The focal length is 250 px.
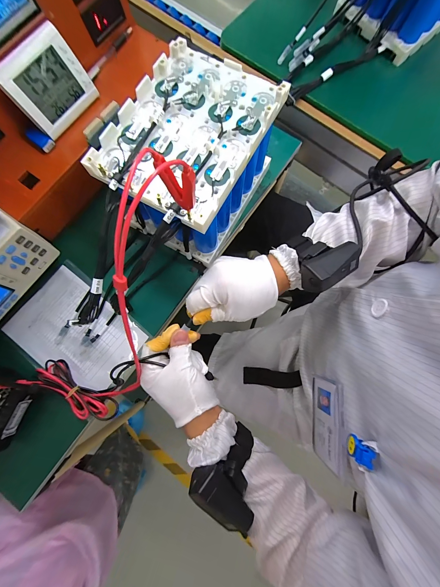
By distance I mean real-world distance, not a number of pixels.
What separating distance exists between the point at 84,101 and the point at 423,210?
20.05 inches

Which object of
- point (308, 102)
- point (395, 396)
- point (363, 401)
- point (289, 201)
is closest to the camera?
point (395, 396)

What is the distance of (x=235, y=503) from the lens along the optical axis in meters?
0.243

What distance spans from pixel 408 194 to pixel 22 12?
0.552 m

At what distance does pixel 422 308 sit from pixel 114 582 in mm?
1607

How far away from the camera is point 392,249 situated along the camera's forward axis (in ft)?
0.938

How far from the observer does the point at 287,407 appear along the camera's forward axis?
448 mm

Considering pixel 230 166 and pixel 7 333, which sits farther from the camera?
pixel 7 333

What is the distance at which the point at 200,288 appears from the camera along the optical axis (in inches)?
11.39

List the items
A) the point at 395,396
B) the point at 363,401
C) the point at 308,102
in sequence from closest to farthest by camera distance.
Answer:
the point at 395,396, the point at 363,401, the point at 308,102

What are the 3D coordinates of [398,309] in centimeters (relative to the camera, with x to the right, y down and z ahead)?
(17.1, 1.6, 23.9)

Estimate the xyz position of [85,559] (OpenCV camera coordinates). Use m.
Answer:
(-0.276, 0.547, 0.495)

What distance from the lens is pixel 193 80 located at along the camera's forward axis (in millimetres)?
349

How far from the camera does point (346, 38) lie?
0.510 meters

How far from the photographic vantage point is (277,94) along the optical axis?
13.00 inches

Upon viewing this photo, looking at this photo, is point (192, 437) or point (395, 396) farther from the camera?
point (192, 437)

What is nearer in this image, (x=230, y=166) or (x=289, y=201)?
(x=230, y=166)

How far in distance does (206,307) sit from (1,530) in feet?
1.935

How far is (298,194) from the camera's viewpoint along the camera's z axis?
0.908 metres

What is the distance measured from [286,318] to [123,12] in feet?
1.965

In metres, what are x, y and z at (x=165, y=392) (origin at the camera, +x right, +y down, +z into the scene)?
(-0.062, 0.114, 0.280)

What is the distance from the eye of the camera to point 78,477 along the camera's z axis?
63.0 centimetres

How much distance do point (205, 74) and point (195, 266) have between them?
27.7 cm
